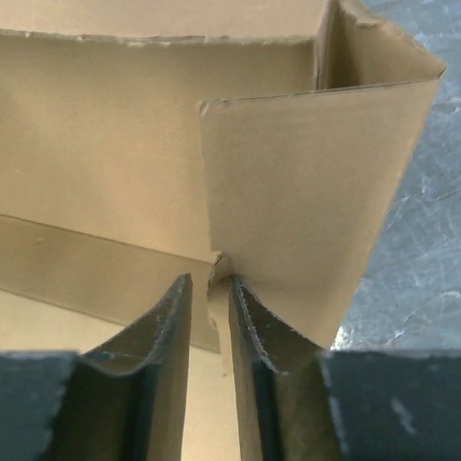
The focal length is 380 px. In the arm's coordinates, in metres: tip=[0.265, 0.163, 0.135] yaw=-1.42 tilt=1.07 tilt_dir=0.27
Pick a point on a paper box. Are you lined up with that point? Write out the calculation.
Paper box: pixel (105, 146)
Where the gripper would land if it went straight down: (210, 283)
Offset right in the image ≈ -0.067 m
Offset up in the image ≈ 0.079 m
Image right, in the arm's axes = (cos(yaw), sin(yaw)) = (cos(-1.42), sin(-1.42)) = (0.150, -0.989)
Image up, in the arm's axes = (-sin(yaw), cos(yaw)) = (0.989, 0.150)
Move = offset right × image right + offset up × image up = -0.067 × (0.150, -0.989) + 0.079 × (0.989, 0.150) = (0.068, 0.078) m
Target = tip + move = (0.265, 0.163) + (0.068, 0.078) = (0.333, 0.241) m
Length of the move = √(0.068² + 0.078²) = 0.103 m
Lined up (within 0.02 m)? 0.103 ≥ 0.02, so no
